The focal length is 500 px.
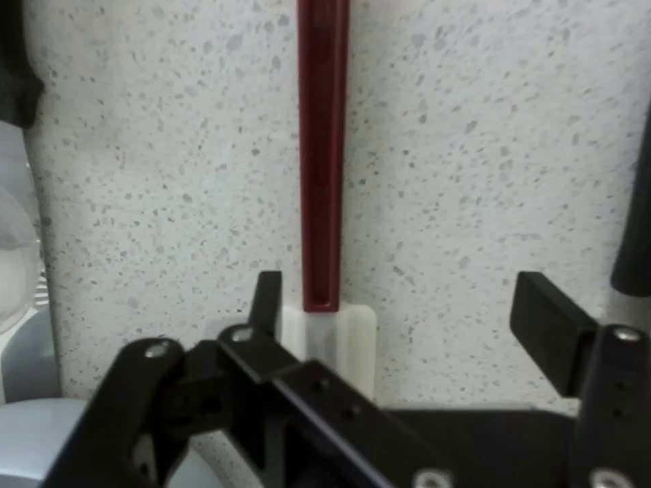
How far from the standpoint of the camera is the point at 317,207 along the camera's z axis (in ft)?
0.643

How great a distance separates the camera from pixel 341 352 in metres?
0.225

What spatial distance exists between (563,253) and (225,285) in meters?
0.149

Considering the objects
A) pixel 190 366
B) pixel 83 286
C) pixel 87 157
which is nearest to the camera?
pixel 190 366

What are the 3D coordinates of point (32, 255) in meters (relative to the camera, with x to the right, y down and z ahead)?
(-0.126, 0.005, 0.209)

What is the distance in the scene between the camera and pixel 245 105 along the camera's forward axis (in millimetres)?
194

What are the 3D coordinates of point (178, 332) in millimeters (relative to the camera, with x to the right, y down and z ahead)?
(-69, 41, 229)

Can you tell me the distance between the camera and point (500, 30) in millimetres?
188

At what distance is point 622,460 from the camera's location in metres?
0.075

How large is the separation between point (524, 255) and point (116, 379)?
0.178m

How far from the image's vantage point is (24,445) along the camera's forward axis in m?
0.186

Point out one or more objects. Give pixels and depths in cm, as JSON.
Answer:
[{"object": "whitish blade", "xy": [362, 346], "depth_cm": 22.8}, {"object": "dark red handle", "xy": [322, 156], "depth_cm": 18.7}]

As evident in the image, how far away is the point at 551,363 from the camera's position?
0.142m

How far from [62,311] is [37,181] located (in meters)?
0.061

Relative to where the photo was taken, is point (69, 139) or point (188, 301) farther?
point (188, 301)

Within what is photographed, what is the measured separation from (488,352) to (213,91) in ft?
0.557

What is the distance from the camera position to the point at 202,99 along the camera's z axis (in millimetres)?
193

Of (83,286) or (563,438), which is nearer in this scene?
(563,438)
